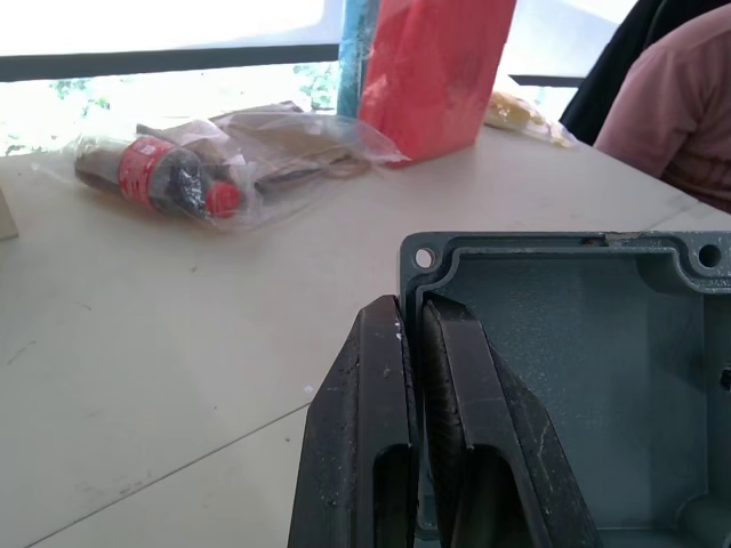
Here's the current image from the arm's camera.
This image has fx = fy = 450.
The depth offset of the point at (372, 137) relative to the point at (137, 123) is 8.3 cm.
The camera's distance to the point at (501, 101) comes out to 68.8 cm.
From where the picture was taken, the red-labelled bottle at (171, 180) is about 37.1 cm away.
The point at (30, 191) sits 39.6 cm from the camera.
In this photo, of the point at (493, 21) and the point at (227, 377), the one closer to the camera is the point at (227, 377).
